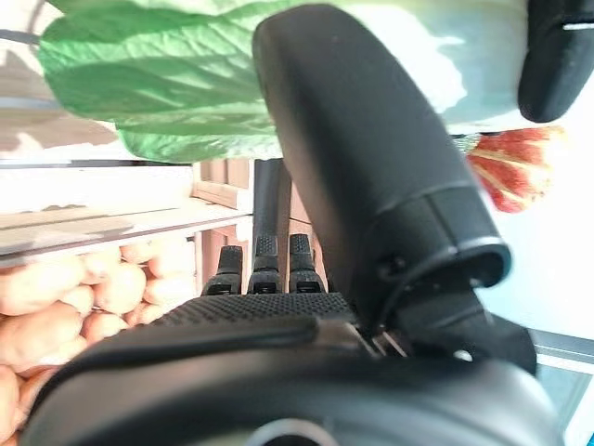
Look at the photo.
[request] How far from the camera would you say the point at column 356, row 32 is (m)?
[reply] The point at column 356, row 32 sits about 0.075 metres away.
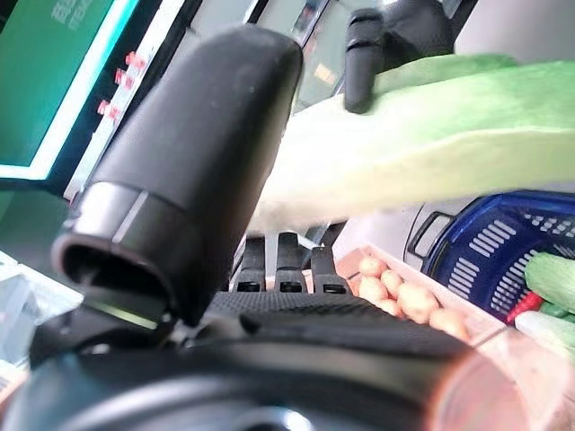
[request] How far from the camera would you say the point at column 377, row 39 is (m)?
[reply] The point at column 377, row 39 sits about 0.166 metres away.
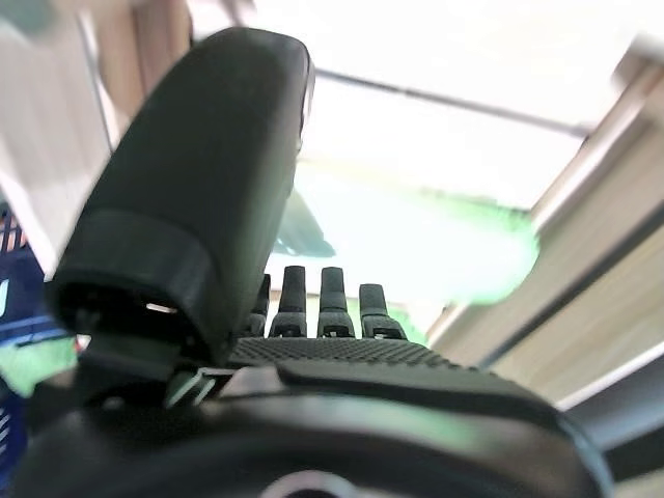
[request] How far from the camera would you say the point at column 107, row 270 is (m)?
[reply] The point at column 107, row 270 sits about 0.047 metres away.
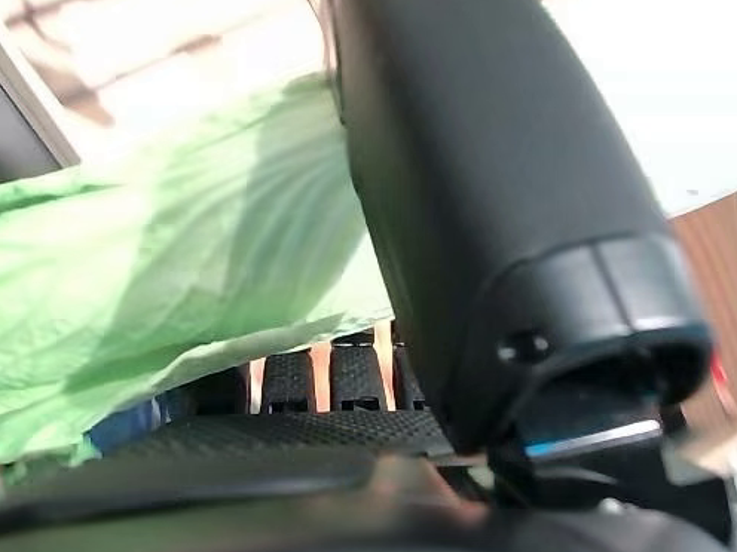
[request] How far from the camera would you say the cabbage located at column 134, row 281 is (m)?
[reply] The cabbage located at column 134, row 281 sits about 0.107 metres away.
